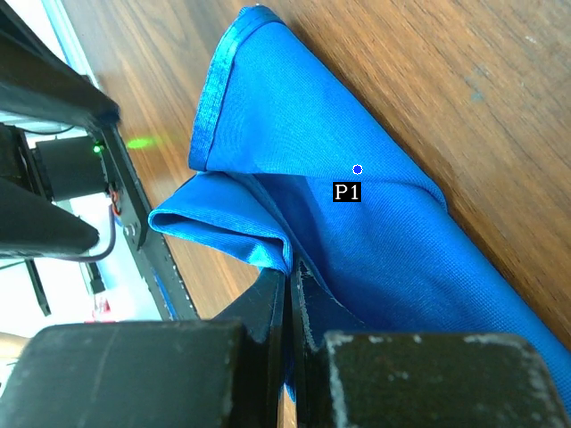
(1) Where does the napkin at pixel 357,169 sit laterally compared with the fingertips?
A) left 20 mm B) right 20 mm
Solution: B
